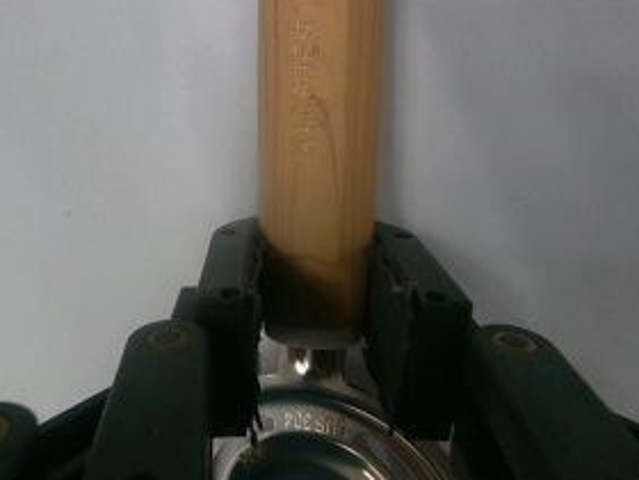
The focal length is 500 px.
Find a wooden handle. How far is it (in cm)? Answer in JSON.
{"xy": [320, 1], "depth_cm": 8.1}
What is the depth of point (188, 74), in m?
0.111
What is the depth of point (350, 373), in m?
0.096
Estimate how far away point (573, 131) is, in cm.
9.8
